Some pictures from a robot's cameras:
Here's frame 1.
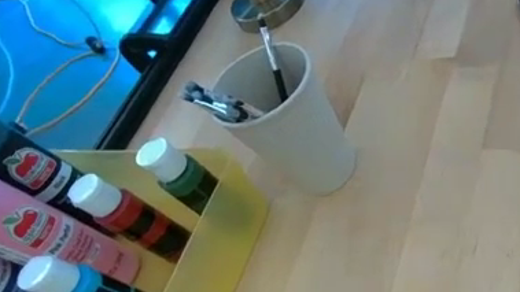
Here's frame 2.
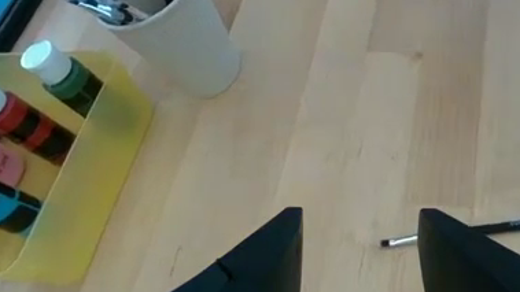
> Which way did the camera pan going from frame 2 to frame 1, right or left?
left
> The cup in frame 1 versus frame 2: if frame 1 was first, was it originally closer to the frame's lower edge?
yes
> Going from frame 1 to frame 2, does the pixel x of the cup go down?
yes
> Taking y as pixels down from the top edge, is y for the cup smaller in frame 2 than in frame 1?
yes
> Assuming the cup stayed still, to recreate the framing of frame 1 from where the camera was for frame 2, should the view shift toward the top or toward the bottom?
toward the top
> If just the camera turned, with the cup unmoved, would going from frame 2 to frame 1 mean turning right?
no
